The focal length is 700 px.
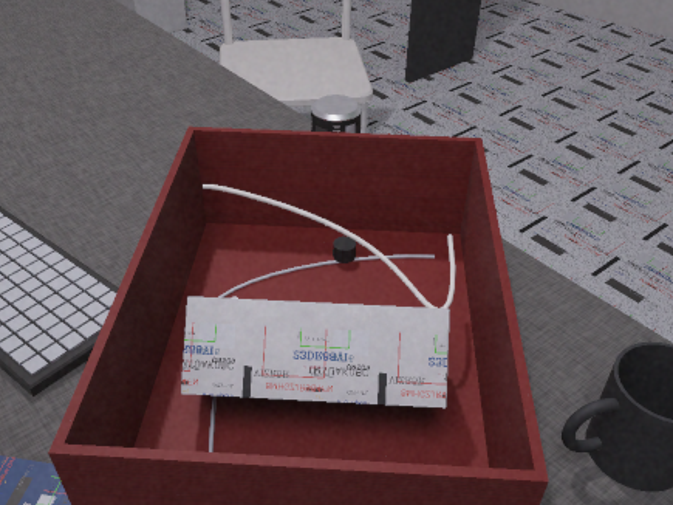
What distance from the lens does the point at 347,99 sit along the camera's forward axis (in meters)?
0.746

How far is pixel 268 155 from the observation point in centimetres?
73.5

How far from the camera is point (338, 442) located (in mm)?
564

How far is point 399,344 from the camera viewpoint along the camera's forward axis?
1.750 ft

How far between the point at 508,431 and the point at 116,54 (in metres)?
0.928

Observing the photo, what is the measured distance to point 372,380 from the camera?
530mm

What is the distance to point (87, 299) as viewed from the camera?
672 mm

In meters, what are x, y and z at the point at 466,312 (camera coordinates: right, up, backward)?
(0.128, -0.059, -0.686)

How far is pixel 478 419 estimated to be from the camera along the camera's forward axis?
58.4 centimetres

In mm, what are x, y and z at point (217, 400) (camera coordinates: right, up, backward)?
(-103, -127, -596)

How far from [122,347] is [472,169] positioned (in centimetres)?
39.1

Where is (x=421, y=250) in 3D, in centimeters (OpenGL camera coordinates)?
(9.3, 0.2, -76.1)

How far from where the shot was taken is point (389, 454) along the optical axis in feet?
1.821

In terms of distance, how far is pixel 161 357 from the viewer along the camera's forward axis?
0.629m
